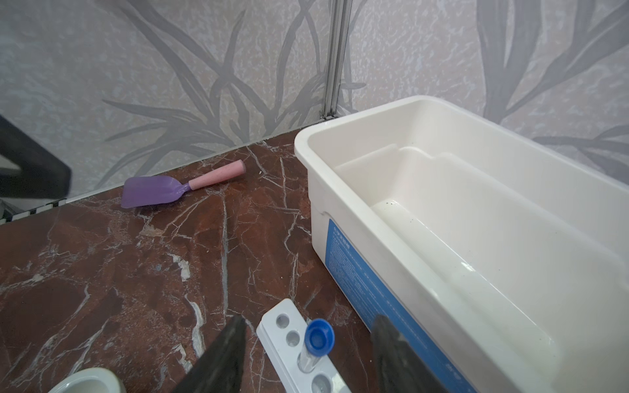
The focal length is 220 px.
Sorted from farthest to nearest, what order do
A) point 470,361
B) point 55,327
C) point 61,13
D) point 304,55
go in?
point 304,55
point 61,13
point 55,327
point 470,361

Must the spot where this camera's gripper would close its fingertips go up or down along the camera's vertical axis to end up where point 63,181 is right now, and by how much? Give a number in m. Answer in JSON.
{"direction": "up", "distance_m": 0.057}

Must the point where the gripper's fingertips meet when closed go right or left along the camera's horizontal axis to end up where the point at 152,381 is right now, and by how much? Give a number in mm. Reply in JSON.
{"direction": "left", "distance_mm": 158}

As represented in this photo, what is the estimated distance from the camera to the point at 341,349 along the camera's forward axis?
0.255 m

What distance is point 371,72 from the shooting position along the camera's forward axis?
53.7 centimetres

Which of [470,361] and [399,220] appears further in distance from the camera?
[399,220]

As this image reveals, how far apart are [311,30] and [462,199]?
19.01 inches

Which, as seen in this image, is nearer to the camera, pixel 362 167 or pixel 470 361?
pixel 470 361

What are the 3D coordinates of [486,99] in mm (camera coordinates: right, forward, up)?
(305, 375, 156)

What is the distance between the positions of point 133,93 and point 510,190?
610 millimetres

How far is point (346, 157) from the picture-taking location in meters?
0.283

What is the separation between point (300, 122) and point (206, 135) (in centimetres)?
26.8

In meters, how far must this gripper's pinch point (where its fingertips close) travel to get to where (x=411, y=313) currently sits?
0.114

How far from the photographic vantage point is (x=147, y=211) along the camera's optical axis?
37.3cm

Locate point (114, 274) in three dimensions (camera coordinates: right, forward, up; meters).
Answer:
(-0.261, 0.300, -0.098)

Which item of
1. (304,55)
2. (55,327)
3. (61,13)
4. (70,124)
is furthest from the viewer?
(304,55)

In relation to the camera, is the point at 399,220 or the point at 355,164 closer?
the point at 355,164

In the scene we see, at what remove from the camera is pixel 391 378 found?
0.074 metres

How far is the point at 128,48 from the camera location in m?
0.376

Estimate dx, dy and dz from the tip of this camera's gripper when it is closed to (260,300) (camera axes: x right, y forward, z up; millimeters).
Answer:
(-58, 192, -74)

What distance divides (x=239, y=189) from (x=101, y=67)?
0.292m

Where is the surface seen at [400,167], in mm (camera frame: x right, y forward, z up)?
(154, 365, 47)

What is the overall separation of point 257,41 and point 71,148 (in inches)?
16.00

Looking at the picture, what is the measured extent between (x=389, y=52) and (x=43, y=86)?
622 mm

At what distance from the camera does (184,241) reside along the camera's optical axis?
1.111 ft

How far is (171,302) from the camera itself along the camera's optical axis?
0.921 feet

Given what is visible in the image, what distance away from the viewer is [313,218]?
0.933 ft
